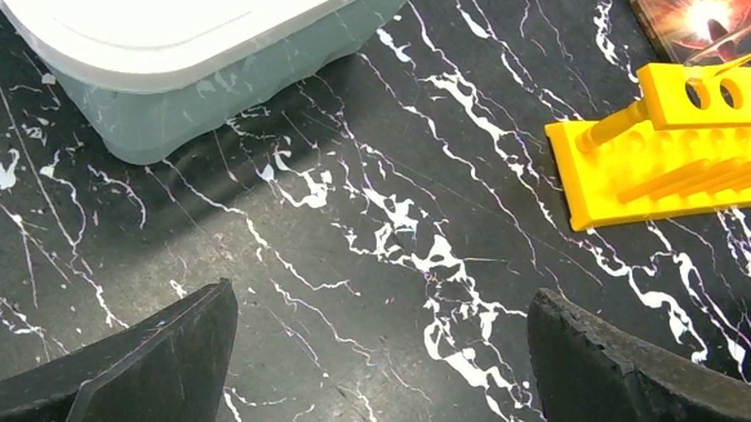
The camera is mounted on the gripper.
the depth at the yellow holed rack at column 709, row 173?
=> Approx. 14.1 inches.
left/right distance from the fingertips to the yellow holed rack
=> Right 8.3 inches.
